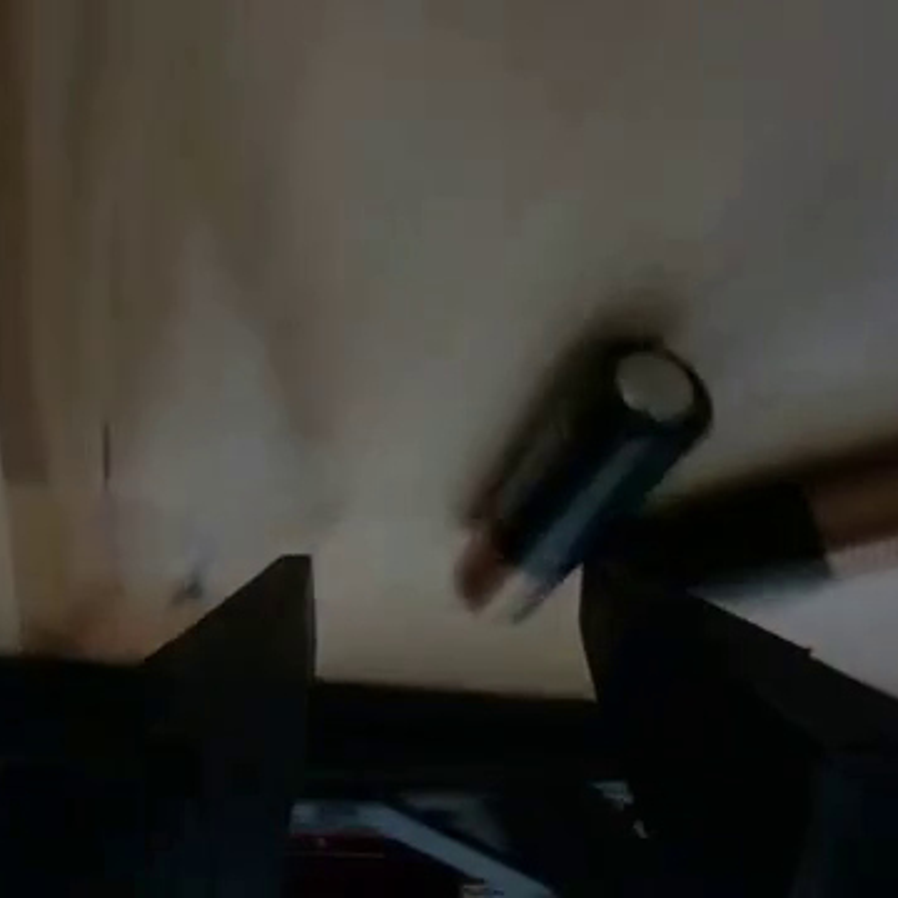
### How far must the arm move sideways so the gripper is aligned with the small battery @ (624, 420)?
right 1.5 cm

